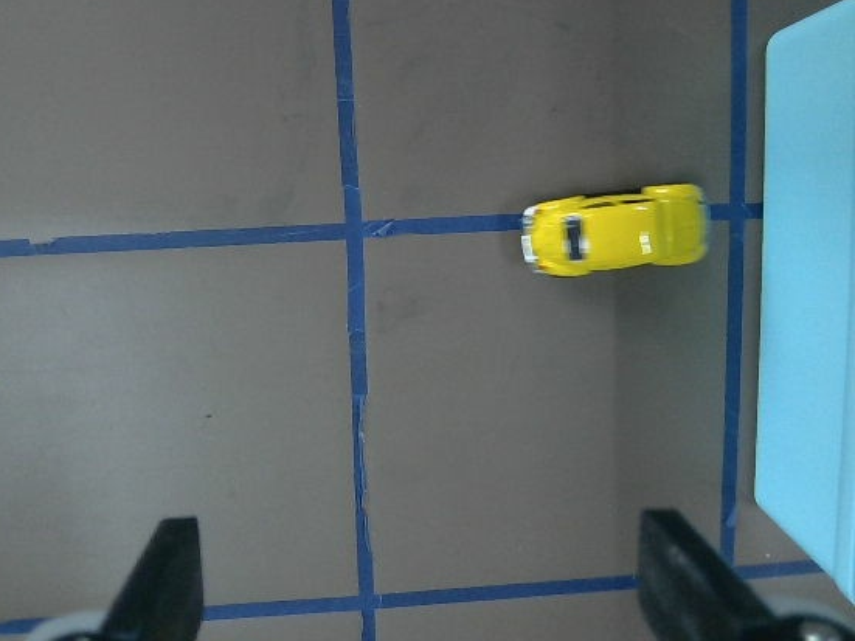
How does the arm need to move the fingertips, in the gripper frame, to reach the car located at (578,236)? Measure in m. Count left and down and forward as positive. (-0.110, -0.053, +0.253)
